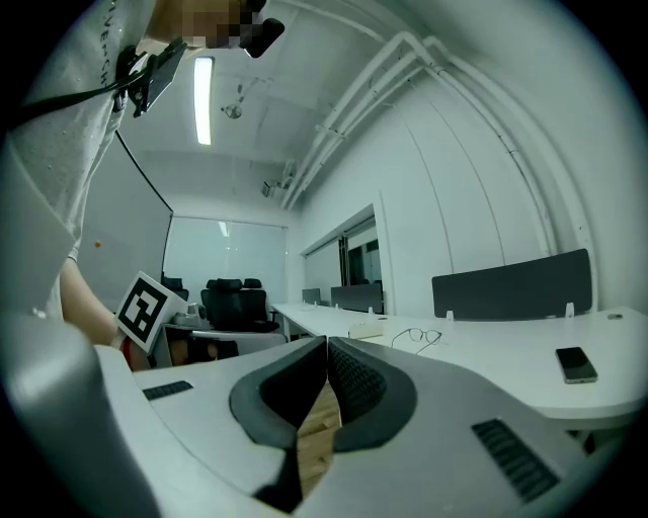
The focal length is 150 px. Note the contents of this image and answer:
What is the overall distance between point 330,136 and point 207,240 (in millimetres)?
2783

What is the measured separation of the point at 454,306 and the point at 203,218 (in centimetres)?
381.2

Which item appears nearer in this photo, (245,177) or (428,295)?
(428,295)

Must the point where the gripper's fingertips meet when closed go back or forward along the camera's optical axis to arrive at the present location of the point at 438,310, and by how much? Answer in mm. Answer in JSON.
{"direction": "forward", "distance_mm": 639}

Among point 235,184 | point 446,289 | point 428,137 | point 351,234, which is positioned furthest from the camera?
point 235,184

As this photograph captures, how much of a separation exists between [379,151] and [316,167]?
43.93 inches

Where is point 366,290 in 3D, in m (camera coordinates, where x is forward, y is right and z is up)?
(1.331, 0.352, -0.272)

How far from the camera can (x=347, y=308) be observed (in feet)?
5.169

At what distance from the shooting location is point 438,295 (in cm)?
75.4

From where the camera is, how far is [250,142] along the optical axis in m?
2.394

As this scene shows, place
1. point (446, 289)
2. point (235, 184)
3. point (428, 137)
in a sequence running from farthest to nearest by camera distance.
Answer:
point (235, 184)
point (428, 137)
point (446, 289)

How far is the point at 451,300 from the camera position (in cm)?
68.8

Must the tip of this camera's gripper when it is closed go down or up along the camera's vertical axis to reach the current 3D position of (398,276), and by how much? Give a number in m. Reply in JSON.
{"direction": "down", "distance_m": 0.077}

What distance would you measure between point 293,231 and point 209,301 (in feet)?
7.262

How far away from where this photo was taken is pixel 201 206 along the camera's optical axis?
2533 millimetres

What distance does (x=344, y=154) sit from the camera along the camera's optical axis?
1.975 m

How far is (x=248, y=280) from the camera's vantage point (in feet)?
8.581

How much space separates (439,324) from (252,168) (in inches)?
168.40

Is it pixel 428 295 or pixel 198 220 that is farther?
pixel 198 220

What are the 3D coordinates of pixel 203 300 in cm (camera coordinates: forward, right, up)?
(204.4, -199.2, -65.4)

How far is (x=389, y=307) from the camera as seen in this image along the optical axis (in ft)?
3.877

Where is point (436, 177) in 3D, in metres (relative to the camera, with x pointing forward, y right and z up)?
(0.878, 0.788, 0.594)

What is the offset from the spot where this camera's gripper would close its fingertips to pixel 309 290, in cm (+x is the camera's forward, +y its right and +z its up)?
(246.2, -28.5, -46.5)

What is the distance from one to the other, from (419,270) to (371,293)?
45.0 cm

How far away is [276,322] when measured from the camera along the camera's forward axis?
8.312ft

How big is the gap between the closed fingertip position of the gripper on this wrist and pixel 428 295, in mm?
1094

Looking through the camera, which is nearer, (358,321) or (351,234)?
(358,321)
